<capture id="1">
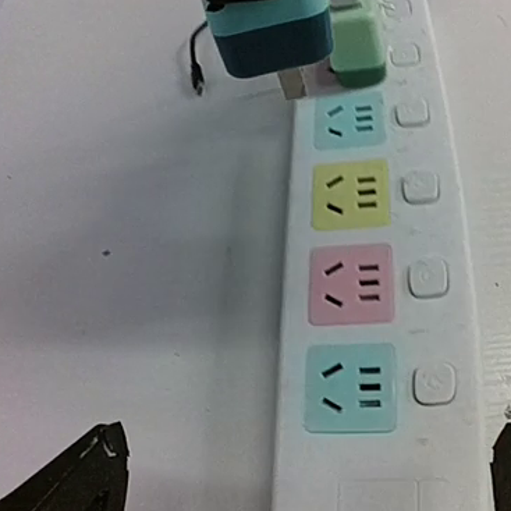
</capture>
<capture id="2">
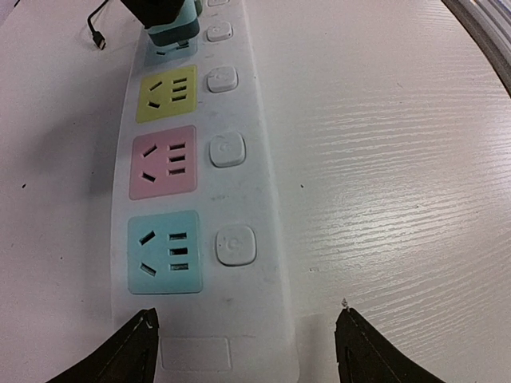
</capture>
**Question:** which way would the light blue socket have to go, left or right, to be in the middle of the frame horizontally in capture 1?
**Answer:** left

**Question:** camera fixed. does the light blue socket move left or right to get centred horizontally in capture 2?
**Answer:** right

